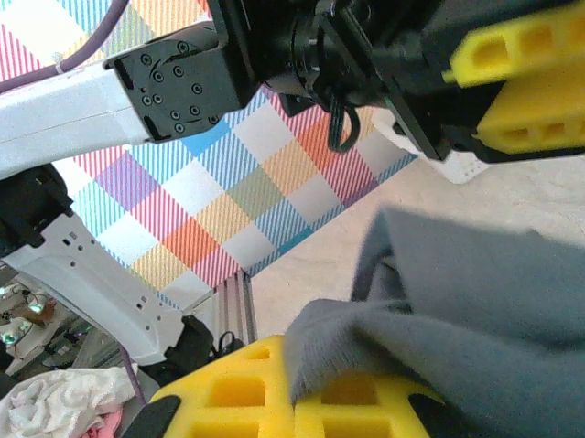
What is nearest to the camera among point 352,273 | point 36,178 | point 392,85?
point 392,85

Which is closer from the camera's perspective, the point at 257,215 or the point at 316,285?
the point at 316,285

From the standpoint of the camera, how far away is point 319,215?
771 mm

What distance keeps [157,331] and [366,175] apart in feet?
1.675

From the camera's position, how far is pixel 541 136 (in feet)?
0.423

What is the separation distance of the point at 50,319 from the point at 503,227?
1363mm

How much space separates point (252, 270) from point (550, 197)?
55.7cm

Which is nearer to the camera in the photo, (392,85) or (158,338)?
(392,85)

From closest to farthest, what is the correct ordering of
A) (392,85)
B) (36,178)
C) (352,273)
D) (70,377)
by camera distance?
1. (392,85)
2. (36,178)
3. (352,273)
4. (70,377)

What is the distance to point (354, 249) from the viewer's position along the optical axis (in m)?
0.598

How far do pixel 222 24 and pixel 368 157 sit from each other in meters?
0.583

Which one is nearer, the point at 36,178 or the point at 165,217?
the point at 36,178

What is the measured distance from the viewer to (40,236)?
1.094ft

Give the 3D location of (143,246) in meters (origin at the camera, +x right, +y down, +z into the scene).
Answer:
(-0.304, 0.056, 0.726)

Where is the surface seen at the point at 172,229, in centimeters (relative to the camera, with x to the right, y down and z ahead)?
(-24.2, 2.2, 72.3)

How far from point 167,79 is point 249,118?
473 millimetres

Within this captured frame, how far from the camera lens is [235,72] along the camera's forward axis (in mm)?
197

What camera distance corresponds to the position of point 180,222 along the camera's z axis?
720mm

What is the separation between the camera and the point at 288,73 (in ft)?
0.633

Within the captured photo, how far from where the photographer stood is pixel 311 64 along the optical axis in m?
0.176

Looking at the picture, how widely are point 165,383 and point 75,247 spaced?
0.192m

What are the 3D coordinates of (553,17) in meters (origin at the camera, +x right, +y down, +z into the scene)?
(0.066, -0.051, 0.091)

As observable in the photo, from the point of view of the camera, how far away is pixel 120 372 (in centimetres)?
65.9
